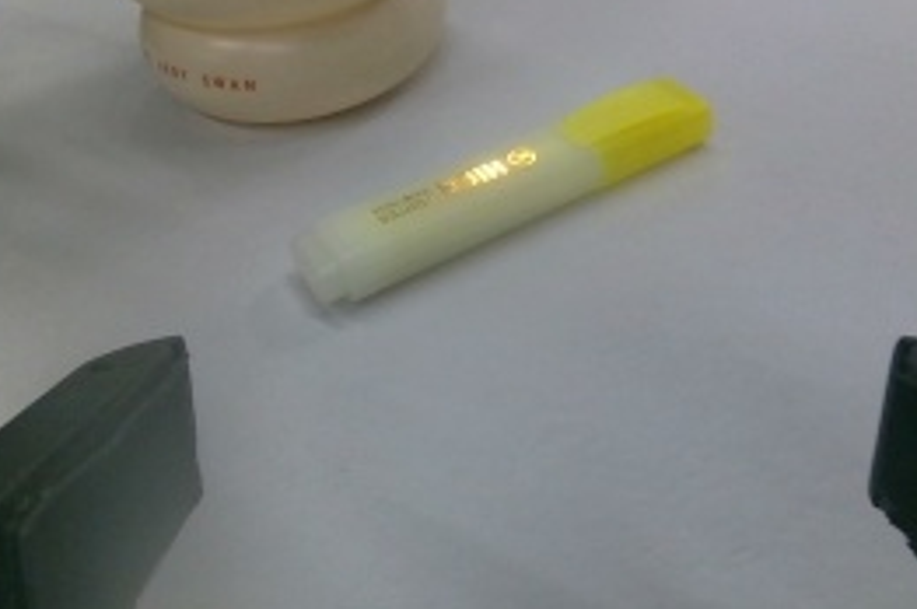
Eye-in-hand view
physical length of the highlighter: 11.8 centimetres
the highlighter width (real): 2.0 centimetres
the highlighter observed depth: 18.3 centimetres
